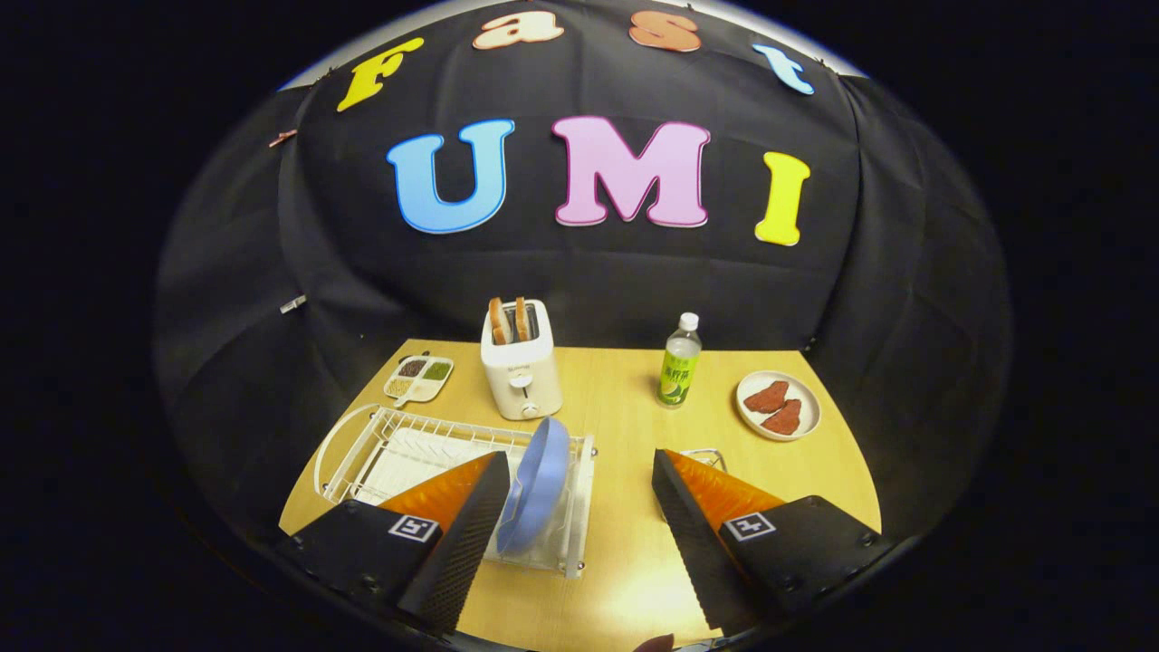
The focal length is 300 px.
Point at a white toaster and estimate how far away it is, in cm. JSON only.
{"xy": [521, 363], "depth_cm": 45.7}
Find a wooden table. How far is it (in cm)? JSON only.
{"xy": [625, 426], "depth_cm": 52.1}
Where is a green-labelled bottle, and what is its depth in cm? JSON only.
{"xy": [680, 363], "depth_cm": 48.3}
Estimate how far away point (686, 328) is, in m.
0.461
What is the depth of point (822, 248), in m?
0.639
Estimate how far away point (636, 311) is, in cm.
76.5
